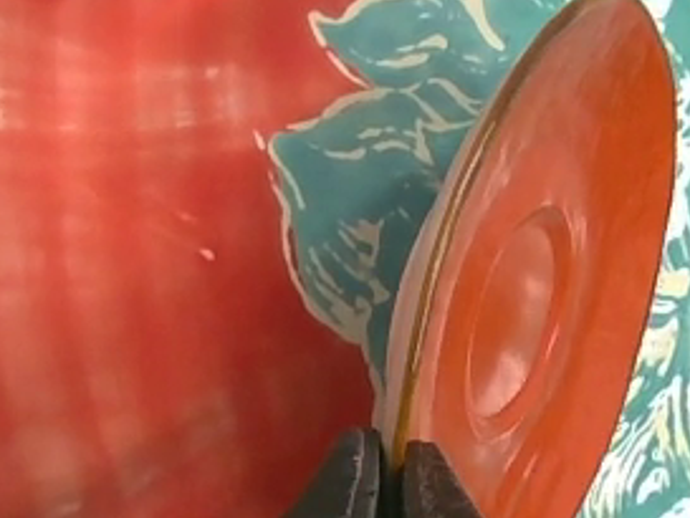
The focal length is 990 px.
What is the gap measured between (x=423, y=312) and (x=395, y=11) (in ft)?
0.261

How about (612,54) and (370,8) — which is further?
(370,8)

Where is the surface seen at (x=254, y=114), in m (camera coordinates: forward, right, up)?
(0.185, -0.016, 0.026)

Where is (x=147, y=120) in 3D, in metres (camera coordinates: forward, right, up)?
(0.172, -0.033, 0.023)

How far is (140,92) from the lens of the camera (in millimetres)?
170

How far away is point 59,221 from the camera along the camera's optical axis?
16.2 centimetres

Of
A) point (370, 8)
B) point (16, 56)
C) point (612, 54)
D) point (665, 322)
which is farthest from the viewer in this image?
point (665, 322)

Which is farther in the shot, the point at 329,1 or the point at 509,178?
the point at 329,1

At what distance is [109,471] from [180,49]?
0.239 feet

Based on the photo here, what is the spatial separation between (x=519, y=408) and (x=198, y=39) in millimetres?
92

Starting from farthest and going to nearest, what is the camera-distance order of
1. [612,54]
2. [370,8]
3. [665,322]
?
1. [665,322]
2. [370,8]
3. [612,54]

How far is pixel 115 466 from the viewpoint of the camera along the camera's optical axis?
6.69 inches

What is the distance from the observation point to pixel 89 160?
16.5 cm

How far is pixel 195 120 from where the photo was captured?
0.178 meters

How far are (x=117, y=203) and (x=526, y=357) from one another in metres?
0.083

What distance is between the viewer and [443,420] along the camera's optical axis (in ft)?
0.553

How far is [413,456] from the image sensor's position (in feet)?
0.434

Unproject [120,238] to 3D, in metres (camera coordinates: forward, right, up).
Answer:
(0.170, -0.038, 0.003)

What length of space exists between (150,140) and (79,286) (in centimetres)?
2.8

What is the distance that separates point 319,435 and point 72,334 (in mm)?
56

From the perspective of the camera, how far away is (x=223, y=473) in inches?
7.26

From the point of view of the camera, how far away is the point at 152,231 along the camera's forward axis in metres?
0.174
